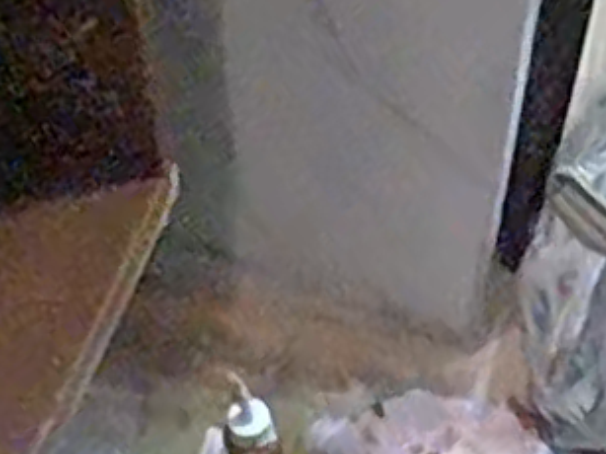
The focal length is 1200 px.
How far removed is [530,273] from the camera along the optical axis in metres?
0.651

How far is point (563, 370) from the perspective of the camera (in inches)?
26.36

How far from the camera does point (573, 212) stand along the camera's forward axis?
0.545m

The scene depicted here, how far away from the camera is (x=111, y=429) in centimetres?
69.8

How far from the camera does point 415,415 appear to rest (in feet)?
2.329
